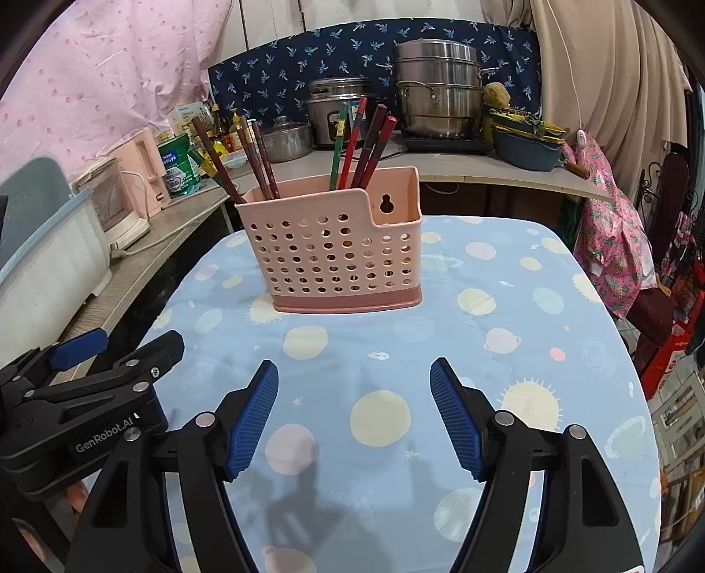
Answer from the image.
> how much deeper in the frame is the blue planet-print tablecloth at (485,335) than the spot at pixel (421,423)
5.5 cm
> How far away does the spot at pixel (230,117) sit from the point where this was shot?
99.2 cm
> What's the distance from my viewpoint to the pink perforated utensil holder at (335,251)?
27.0 cm
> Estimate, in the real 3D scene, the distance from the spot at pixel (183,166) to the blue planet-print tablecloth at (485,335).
91.0 cm
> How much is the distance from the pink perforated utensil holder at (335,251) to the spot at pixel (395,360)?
12.3 cm
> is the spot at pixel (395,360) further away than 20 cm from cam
Yes
